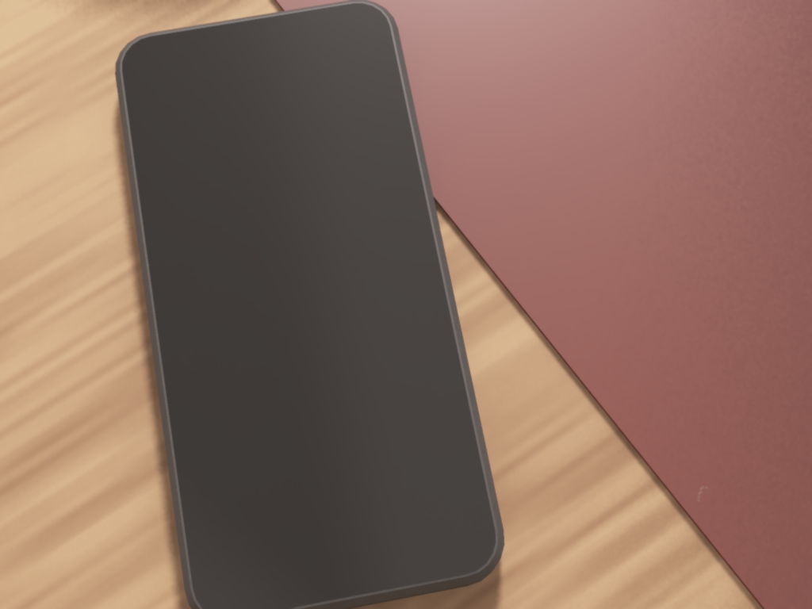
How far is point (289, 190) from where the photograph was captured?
29.8 centimetres

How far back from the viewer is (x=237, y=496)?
10.90 inches

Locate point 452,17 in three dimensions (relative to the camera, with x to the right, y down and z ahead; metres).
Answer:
(0.012, -0.072, 0.322)

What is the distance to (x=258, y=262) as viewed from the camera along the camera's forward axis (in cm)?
29.3

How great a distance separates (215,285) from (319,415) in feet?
0.126

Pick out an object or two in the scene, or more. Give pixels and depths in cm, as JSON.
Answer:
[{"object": "phone", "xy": [302, 315], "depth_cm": 28.9}]

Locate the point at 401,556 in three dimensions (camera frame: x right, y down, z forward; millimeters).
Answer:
(-1, 54, 273)

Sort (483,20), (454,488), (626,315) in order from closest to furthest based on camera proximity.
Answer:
1. (454,488)
2. (626,315)
3. (483,20)

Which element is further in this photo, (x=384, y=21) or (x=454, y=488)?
(x=384, y=21)

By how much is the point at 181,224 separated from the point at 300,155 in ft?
0.105

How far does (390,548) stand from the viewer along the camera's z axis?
0.898 feet

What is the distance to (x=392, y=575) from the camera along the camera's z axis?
0.272m

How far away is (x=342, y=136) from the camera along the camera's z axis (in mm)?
303

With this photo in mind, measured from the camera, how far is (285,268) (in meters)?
0.293

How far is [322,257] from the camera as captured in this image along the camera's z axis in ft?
0.963

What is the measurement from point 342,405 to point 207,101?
81 millimetres

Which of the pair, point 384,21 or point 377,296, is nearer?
point 377,296
